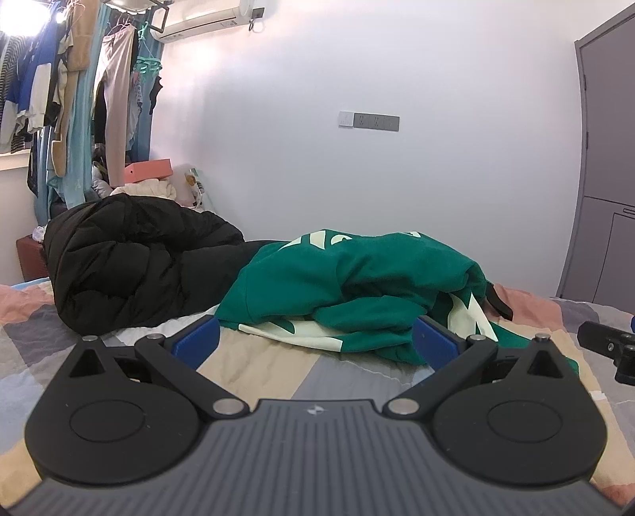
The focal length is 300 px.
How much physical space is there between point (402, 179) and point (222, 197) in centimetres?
111.0

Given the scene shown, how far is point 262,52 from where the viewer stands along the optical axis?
1.530 m

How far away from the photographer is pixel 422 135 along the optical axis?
1.480m

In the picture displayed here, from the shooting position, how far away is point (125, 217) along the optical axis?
1.713 feet

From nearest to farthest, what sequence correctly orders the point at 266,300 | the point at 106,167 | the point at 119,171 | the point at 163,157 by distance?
1. the point at 266,300
2. the point at 119,171
3. the point at 106,167
4. the point at 163,157

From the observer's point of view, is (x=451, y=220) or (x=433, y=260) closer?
(x=433, y=260)

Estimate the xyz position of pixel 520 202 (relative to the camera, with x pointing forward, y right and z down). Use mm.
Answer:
(1417, 1190, -274)

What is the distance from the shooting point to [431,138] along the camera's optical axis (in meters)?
1.472

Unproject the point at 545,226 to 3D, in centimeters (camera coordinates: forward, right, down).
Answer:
(140.1, 139.1, -13.9)

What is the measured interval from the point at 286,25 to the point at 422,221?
146.0 centimetres

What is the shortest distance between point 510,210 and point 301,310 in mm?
1535

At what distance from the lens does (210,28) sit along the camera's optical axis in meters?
1.513

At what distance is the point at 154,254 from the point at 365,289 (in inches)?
16.24

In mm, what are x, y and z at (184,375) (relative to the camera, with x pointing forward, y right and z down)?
(72, -37, 35)

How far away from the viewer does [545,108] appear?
1.211 m

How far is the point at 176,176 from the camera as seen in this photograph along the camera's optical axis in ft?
5.854

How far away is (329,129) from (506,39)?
129.1cm

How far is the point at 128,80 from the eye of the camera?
108.5cm

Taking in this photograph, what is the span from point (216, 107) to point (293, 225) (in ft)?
3.026

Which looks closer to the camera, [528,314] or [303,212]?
[528,314]

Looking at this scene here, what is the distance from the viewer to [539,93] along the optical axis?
1196 mm

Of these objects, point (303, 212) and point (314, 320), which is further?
point (303, 212)

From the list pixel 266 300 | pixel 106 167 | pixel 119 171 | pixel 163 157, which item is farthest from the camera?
pixel 163 157
